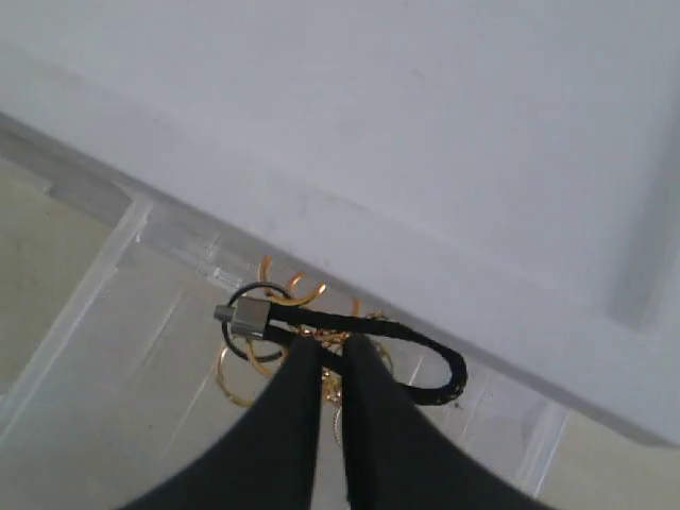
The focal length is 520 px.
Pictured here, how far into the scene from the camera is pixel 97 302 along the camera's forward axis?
37.8cm

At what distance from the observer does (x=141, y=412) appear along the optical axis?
0.36 metres

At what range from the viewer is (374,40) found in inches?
5.82

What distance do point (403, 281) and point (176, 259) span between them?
0.950ft

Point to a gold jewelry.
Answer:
(320, 330)

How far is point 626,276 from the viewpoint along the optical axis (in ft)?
0.40

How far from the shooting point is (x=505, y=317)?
122mm

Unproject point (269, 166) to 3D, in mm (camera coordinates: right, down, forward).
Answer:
(-18, -18, 137)

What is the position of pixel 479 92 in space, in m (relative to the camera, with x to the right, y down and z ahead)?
(0.038, -0.038, 0.141)

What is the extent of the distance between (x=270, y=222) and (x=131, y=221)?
29.5cm

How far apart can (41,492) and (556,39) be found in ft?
1.29

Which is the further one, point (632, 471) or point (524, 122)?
point (632, 471)

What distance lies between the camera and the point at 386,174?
0.14 meters

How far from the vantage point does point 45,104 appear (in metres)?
0.14

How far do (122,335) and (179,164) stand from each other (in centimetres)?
27.3

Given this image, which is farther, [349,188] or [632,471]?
[632,471]

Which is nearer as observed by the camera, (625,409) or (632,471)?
(625,409)

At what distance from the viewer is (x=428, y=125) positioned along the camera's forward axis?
0.455ft
